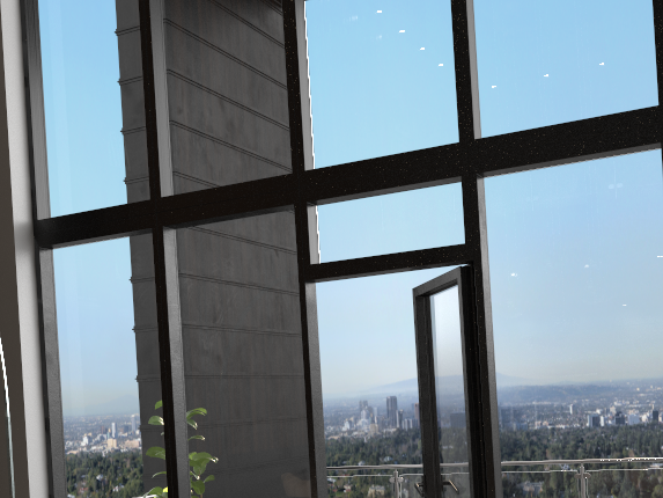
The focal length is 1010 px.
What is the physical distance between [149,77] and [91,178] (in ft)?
2.24

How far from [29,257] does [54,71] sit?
110cm

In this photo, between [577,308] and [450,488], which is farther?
[450,488]

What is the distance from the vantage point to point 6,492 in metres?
5.52

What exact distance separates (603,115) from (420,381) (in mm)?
1677

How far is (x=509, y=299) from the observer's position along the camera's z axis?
4.76 metres

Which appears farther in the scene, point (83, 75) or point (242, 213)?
point (83, 75)

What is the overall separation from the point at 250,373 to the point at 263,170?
105 cm

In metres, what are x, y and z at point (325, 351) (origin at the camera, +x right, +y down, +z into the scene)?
(-0.13, 2.38, 23.61)

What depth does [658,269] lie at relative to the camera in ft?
14.8

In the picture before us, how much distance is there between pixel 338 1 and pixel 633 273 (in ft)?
6.52

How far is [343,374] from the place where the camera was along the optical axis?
2348 cm

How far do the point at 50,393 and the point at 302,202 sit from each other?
1890 millimetres

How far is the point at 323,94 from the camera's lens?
5277 mm

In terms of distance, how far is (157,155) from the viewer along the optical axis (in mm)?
5525

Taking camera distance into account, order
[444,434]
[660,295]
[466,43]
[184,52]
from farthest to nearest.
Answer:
[184,52], [444,434], [466,43], [660,295]

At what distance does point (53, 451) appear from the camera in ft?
18.5

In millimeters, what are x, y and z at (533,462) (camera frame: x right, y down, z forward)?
(926, 973, 4621)

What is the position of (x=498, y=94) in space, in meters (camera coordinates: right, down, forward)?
(0.76, -0.69, 4.91)

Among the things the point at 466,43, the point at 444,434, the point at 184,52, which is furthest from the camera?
the point at 184,52

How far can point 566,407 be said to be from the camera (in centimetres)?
459

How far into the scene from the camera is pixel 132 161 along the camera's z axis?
5.72 meters

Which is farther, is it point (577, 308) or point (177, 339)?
point (177, 339)
